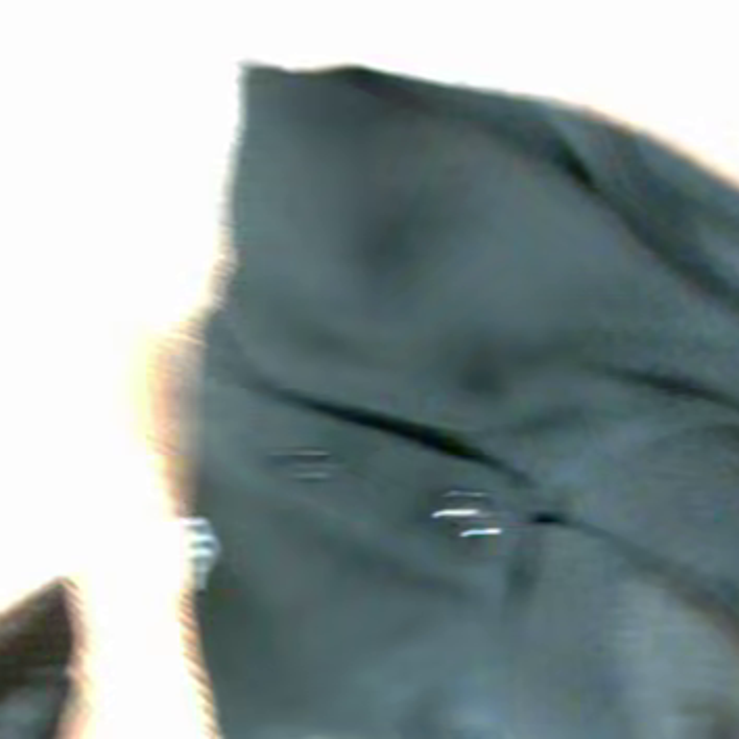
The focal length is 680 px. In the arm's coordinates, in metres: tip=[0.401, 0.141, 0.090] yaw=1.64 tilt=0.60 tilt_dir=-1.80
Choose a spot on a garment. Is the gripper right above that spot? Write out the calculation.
Garment: pixel (585, 531)
Spot straight below the gripper: (579, 420)
Offset right in the image ~ 0.005 m
Offset up in the image ~ -0.027 m
Image right, in the arm's axes = (cos(yaw), sin(yaw)) = (cos(1.64), sin(1.64)) = (-0.069, 0.998)
Image up, in the arm's axes = (-sin(yaw), cos(yaw)) = (-0.998, -0.069)
Move = offset right * image right + offset up * image up = 0.005 * (-0.069, 0.998) + (-0.027) * (-0.998, -0.069) = (0.027, 0.007) m
Target = tip + move = (0.401, 0.141) + (0.027, 0.007) = (0.428, 0.148) m
Distance to move = sqrt(0.027**2 + 0.007**2) = 0.028 m
Lined up (within 0.02 m)? 0.028 >= 0.02, so no
